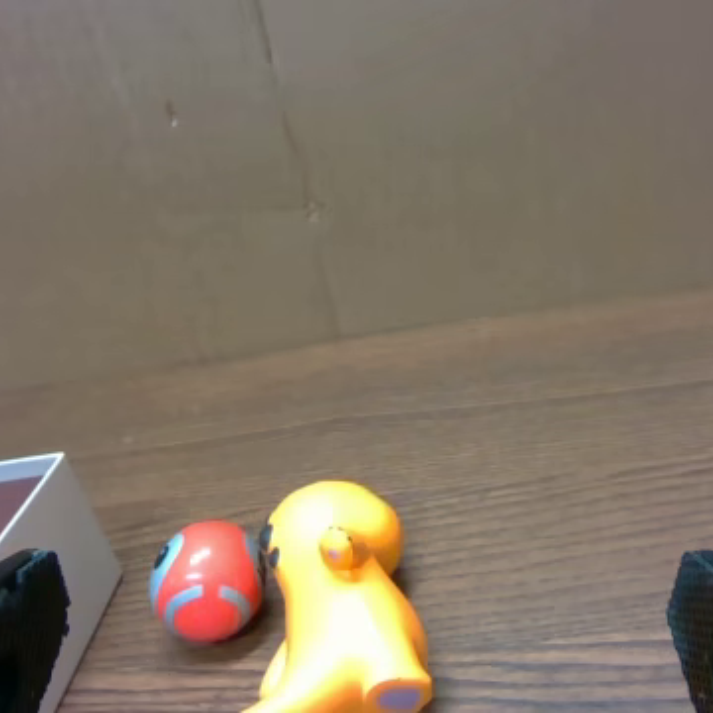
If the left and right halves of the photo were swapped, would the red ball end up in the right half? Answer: yes
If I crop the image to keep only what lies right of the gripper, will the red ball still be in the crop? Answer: no
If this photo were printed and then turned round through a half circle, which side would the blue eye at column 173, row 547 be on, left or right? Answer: right
